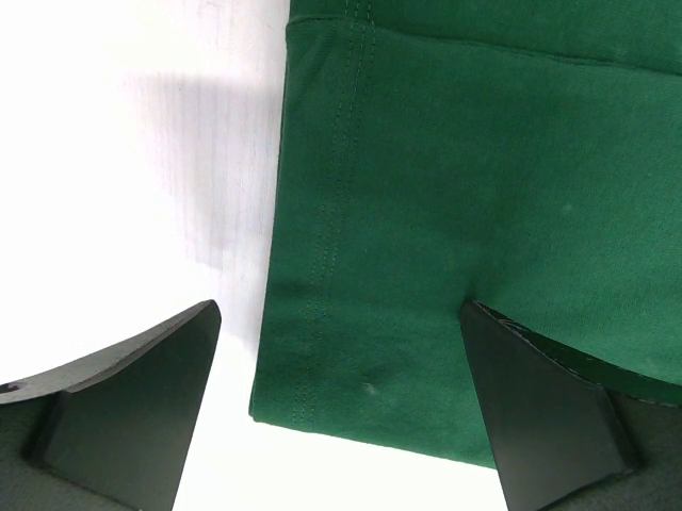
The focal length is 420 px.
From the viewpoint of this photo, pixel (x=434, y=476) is 19.1cm away.
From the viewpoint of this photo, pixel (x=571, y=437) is 7.8cm away.
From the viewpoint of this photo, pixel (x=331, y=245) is 15.2cm away.
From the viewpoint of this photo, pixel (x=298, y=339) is 16.9cm away.
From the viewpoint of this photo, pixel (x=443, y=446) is 17.8cm away.
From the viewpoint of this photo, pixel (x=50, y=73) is 15.0cm away.
